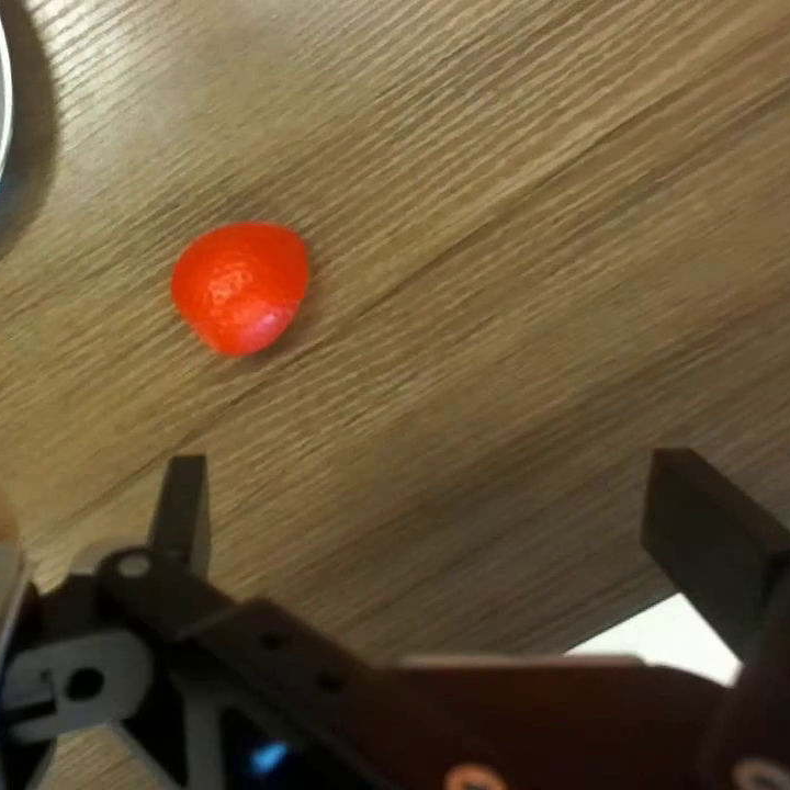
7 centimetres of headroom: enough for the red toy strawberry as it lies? Yes
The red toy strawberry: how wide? That'd be about 4.6 centimetres.
